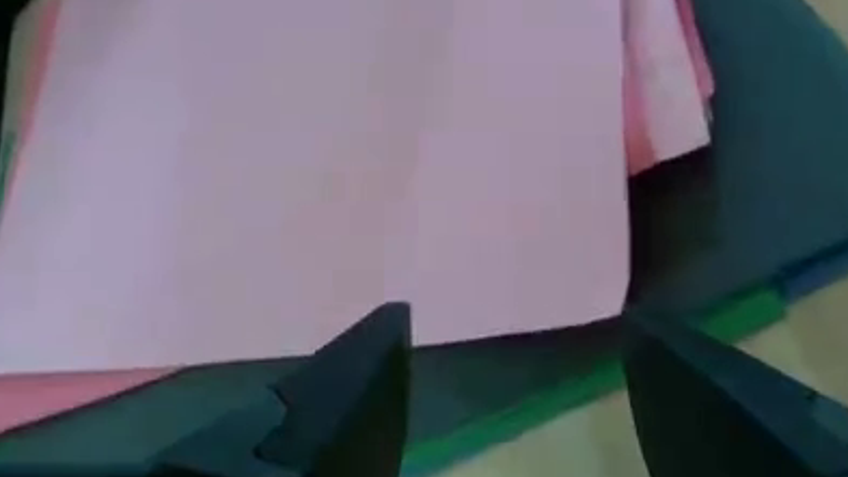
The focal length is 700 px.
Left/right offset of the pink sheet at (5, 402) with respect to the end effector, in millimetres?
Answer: From here, 181 mm to the left.
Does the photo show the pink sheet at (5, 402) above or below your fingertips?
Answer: The pink sheet at (5, 402) appears below the fingertips in the photo.
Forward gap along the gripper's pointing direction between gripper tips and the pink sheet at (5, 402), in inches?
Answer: 4.8 in in the pointing direction.
